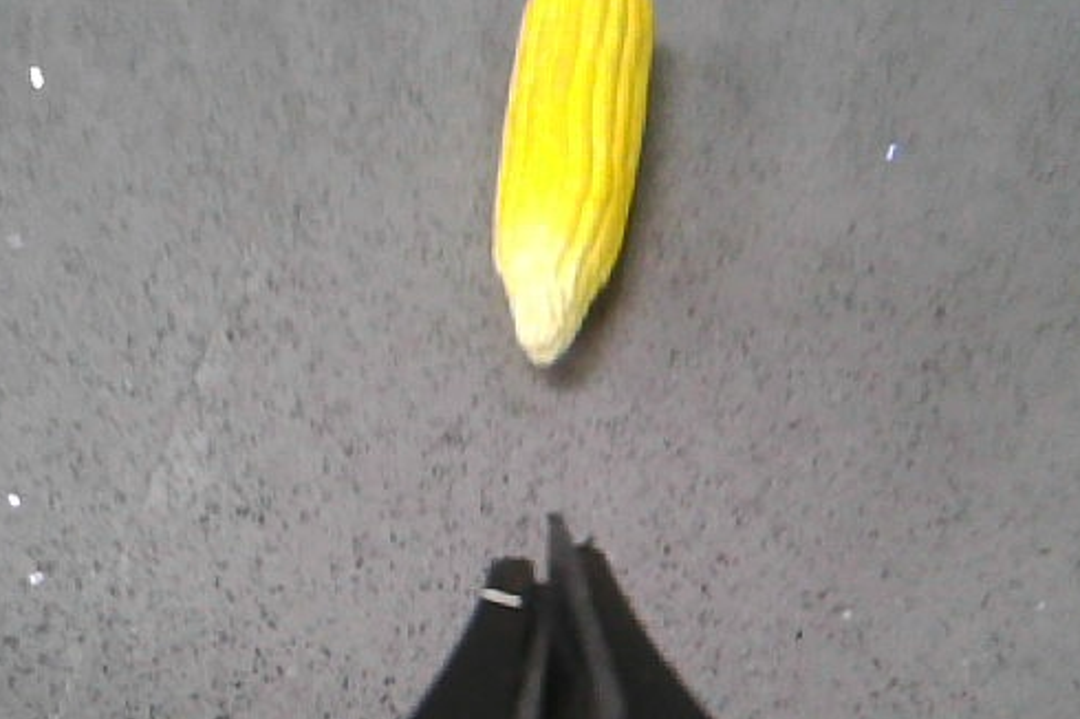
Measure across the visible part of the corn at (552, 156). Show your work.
True span ≈ 4.5 cm
Edge pixels: (500, 149), (636, 169)
Apparent span = √((636 − 500)² + (169 − 149)²) = 137 px
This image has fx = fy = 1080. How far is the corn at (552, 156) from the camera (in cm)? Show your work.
Distance = focal length × true span ÷ apparent span = 1080 × 4.5 ÷ 137 = 35.5 cm
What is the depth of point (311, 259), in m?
0.374
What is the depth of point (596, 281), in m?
0.338
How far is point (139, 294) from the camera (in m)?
0.361
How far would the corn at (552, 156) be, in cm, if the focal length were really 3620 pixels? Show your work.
Distance = focal length × true span ÷ apparent span = 3620 × 4.5 ÷ 137 = 118.9 cm
